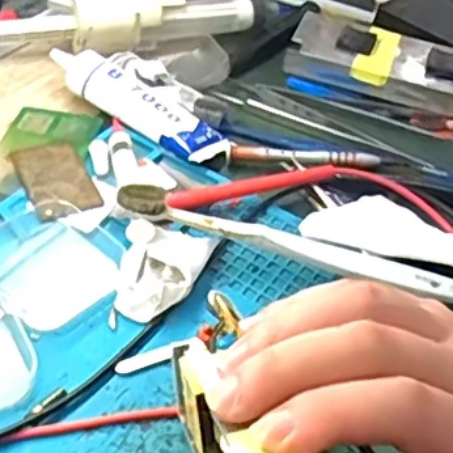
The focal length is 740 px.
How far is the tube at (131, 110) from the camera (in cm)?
47.4
